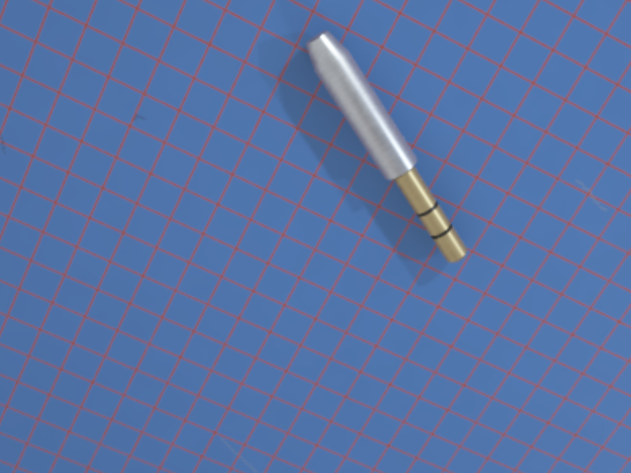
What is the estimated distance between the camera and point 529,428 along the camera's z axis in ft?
0.86

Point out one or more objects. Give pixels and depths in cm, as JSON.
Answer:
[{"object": "plug", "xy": [381, 137], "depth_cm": 21.7}]

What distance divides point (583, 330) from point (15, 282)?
0.16m

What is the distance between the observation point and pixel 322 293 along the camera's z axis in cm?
24.7

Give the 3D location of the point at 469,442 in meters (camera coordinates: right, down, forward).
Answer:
(0.047, 0.062, 0.265)

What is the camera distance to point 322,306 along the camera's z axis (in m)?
0.25

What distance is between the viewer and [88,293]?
25.1 centimetres

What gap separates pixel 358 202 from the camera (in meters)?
0.23

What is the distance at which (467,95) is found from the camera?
22.1cm

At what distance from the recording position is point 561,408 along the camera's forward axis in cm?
25.8

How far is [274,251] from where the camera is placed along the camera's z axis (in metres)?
0.24

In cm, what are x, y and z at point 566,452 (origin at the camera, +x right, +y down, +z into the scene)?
(7.6, 6.6, 26.5)
